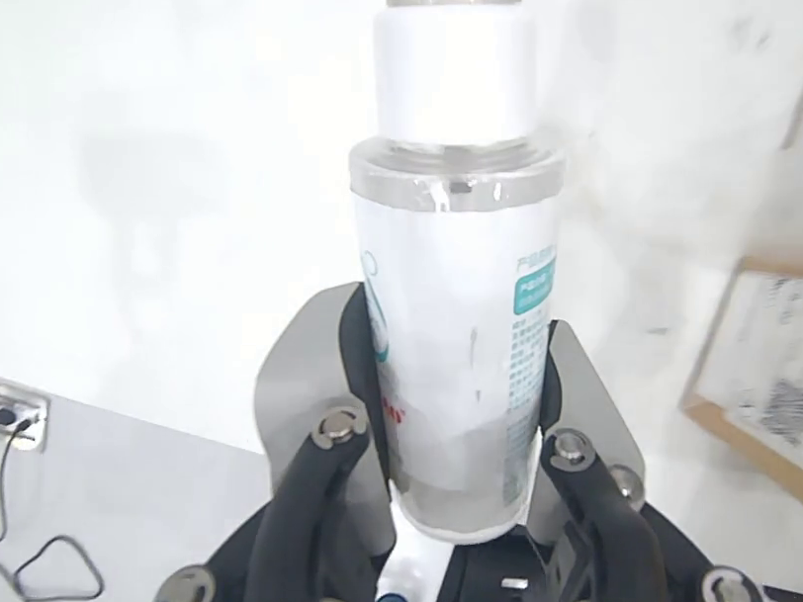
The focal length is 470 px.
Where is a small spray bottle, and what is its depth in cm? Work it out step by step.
Location: (453, 189)
Edge pixels: (351, 175), (563, 175)
Size in pixels = 563 - 351 = 212 px
Actual size: about 3.8 cm
Distance from the camera = focal length * actual size / size in pixels = 470 * 3.8 / 212 = 8.4 cm
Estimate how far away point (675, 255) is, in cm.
27.0
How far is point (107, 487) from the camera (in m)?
0.893
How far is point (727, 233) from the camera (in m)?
0.269
